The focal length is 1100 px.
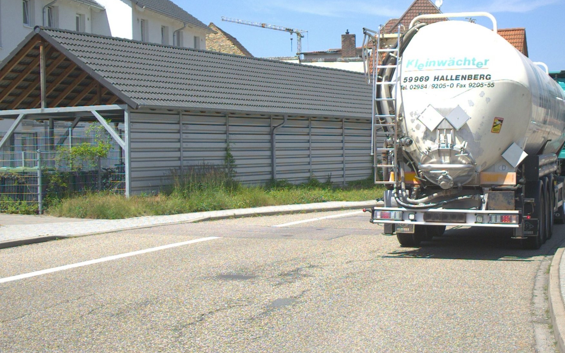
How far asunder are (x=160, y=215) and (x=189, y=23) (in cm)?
3154

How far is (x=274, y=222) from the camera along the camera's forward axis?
1027 inches

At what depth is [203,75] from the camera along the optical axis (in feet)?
110

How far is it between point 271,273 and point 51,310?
428 centimetres

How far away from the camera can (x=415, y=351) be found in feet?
29.5

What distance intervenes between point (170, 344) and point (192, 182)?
20.3 metres

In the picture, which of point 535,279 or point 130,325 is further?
point 535,279

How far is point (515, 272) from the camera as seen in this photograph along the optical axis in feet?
50.2

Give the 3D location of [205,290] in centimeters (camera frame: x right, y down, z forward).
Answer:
(-91, 134, 1313)

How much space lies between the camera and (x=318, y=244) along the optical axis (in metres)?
19.8

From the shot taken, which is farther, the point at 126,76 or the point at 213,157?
the point at 213,157

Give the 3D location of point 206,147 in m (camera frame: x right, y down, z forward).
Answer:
(-2.14, -0.81, 31.15)

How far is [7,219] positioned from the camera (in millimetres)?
22400

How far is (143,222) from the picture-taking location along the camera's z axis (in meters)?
25.0

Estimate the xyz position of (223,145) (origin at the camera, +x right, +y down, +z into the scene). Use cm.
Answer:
(-171, -88, 3193)

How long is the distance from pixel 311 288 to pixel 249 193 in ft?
59.6

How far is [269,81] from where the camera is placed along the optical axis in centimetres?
3688

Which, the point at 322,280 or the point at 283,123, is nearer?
the point at 322,280

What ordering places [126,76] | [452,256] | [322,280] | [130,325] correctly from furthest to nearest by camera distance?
[126,76] > [452,256] > [322,280] > [130,325]

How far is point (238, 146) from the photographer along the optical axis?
32.6 metres

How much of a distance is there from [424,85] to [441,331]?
732 centimetres

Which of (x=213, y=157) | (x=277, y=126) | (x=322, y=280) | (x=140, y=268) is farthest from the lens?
(x=277, y=126)

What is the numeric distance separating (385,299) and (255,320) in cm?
203
